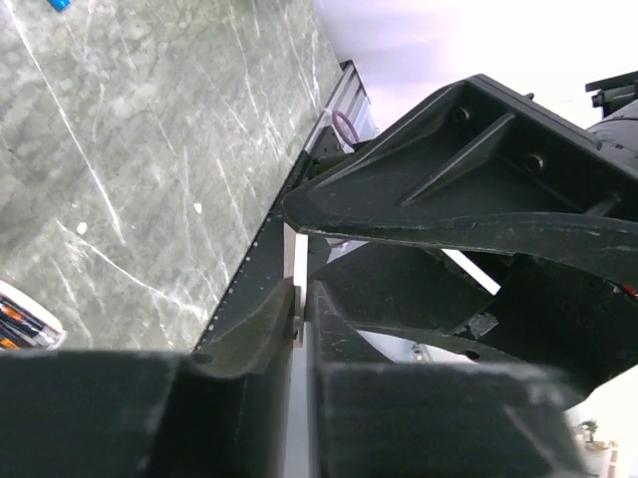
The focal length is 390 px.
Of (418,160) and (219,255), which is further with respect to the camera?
(219,255)

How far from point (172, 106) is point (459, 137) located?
0.920 feet

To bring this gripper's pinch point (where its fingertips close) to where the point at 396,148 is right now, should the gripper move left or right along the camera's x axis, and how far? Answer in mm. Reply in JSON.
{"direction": "right", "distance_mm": 33}

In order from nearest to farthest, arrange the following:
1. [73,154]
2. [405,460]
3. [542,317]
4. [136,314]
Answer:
[405,460] → [542,317] → [73,154] → [136,314]

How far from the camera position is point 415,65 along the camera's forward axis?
0.663m

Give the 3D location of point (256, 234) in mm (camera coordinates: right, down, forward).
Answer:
(-66, -8, 426)

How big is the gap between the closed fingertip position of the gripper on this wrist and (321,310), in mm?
41

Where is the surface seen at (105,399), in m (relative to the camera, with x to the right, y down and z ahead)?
(-0.018, 0.013, 0.032)

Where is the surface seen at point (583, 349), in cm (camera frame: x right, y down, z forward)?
(10.2, 4.1, 14.8)

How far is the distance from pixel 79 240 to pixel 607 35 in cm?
71.0

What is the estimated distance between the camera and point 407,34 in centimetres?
63.0

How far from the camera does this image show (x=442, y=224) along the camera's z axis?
0.111 m

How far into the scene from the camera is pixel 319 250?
528 mm

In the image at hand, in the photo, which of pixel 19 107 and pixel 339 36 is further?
pixel 339 36

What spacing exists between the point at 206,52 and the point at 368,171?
330mm

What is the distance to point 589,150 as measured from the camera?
0.365 feet

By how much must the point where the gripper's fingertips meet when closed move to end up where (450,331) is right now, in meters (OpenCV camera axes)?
(0.060, 0.019, 0.009)

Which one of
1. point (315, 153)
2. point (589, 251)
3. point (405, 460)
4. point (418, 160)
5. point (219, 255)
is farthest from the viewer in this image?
point (315, 153)

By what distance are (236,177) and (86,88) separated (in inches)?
6.23

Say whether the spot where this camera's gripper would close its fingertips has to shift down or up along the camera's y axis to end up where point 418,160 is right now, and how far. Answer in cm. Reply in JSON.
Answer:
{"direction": "up", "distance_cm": 4.5}

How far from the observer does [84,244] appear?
262 millimetres

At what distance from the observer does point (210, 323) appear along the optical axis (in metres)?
0.351

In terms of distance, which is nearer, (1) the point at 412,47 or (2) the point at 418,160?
(2) the point at 418,160

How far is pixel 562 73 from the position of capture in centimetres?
60.5

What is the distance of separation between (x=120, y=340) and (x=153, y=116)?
18.0 cm

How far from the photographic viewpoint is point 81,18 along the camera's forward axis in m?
0.276

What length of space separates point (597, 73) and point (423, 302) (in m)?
0.640
